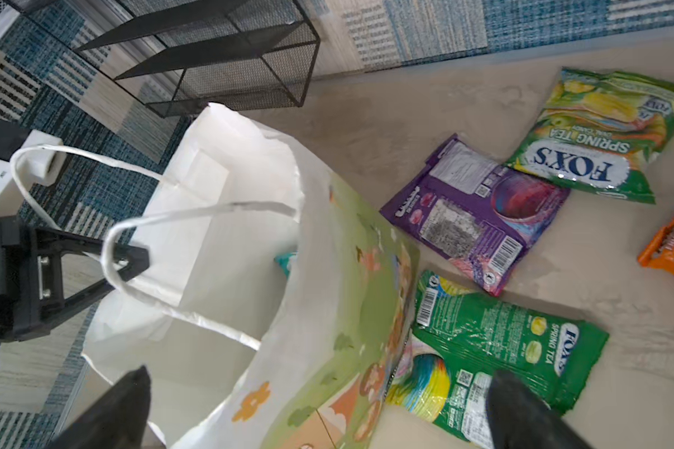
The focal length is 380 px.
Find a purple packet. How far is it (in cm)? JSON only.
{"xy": [477, 208], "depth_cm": 41.6}
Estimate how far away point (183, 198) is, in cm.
32.1
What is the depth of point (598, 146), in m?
0.376
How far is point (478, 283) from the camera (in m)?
0.402
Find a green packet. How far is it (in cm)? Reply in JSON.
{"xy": [477, 334], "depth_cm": 35.9}
